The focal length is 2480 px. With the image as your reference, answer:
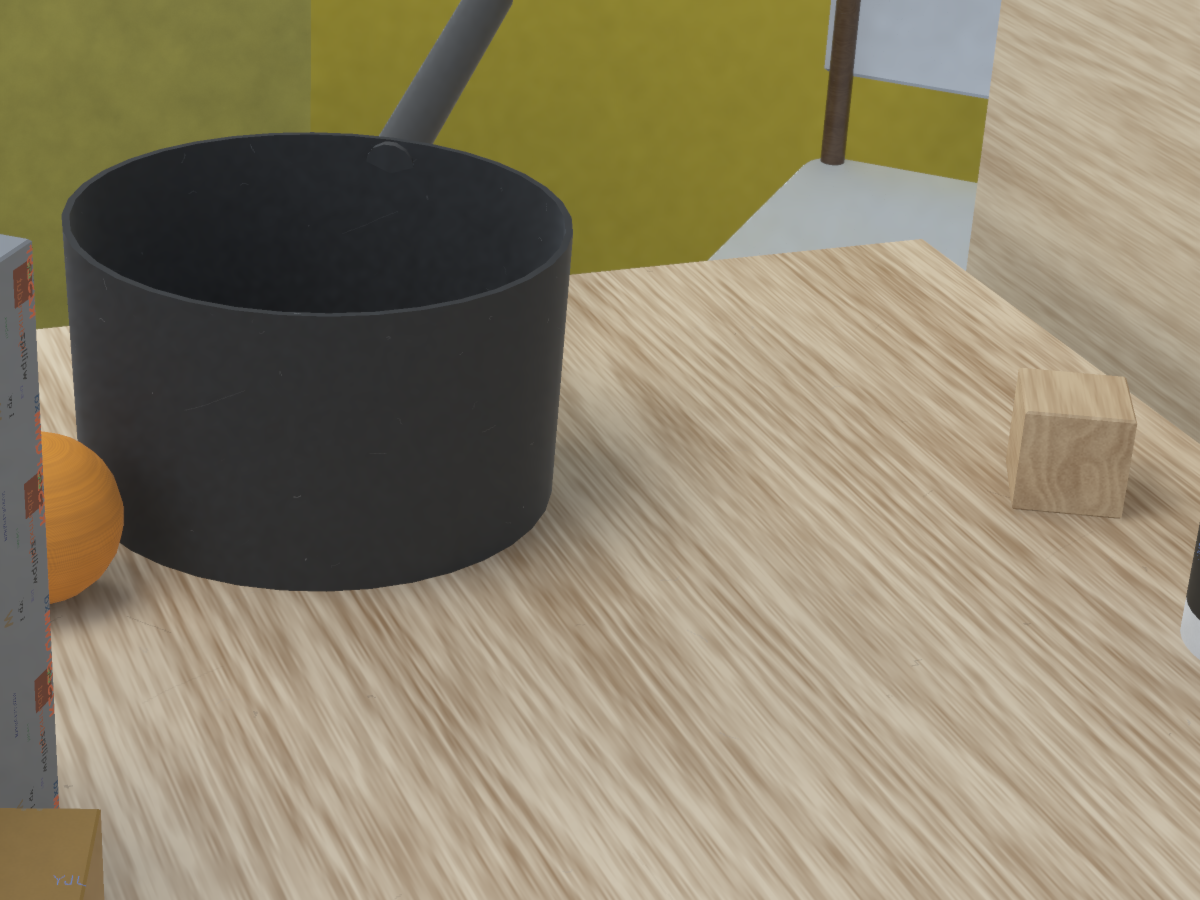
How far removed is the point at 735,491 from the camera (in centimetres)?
103.6

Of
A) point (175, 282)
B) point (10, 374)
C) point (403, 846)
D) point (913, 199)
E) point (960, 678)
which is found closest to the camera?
point (10, 374)

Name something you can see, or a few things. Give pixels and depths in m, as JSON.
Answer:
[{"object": "block", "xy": [1070, 443], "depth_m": 1.019}]

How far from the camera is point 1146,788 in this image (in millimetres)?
851

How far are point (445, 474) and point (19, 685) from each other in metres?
0.227

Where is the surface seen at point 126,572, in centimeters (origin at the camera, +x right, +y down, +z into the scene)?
(-18.1, 4.7, 94.6)

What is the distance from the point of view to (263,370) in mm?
898

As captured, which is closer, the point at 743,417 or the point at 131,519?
the point at 131,519

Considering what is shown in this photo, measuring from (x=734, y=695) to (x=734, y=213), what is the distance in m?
2.638

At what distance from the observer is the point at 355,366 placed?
0.899 metres

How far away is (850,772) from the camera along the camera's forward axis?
0.850 meters

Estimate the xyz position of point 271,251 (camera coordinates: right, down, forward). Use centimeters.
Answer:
(-14.3, -8.7, 108.0)

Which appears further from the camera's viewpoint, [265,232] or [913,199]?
[913,199]

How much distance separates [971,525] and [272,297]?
0.320 meters

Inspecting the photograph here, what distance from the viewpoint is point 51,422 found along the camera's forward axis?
3.471 ft

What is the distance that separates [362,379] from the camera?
35.52 inches

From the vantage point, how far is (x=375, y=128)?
365.1 centimetres

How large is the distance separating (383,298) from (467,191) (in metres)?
0.069
